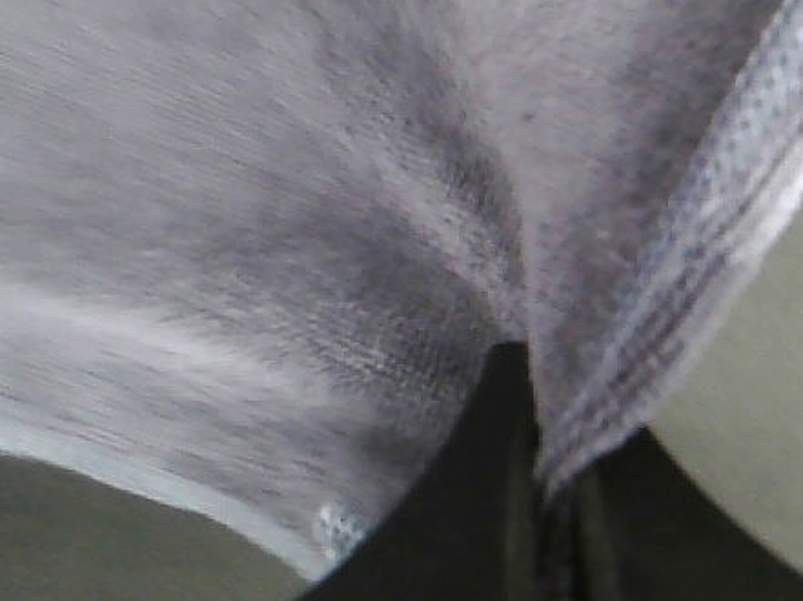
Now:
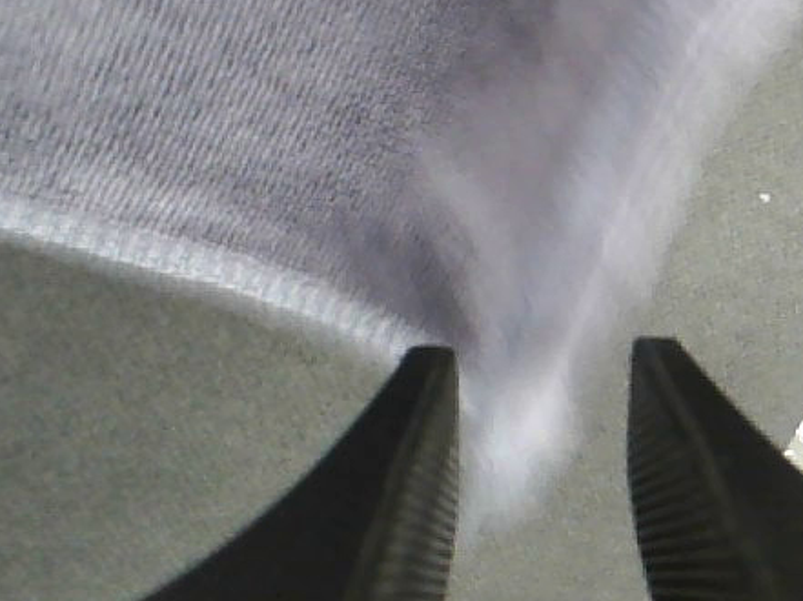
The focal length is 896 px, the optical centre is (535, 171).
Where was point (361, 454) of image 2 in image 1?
on the gripper
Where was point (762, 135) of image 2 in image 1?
out of view
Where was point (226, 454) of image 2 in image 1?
out of view
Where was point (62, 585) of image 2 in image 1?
out of view
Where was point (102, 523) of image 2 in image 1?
out of view
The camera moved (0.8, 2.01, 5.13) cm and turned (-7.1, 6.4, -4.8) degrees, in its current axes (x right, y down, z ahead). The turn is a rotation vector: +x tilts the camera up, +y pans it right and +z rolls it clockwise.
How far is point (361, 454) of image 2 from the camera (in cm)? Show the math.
In image 1: it moves with the camera, so can't triangulate
Depth ≈ 8.8 cm
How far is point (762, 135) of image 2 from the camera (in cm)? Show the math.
In image 1: out of view, so can't triangulate
Depth ≈ 19.0 cm
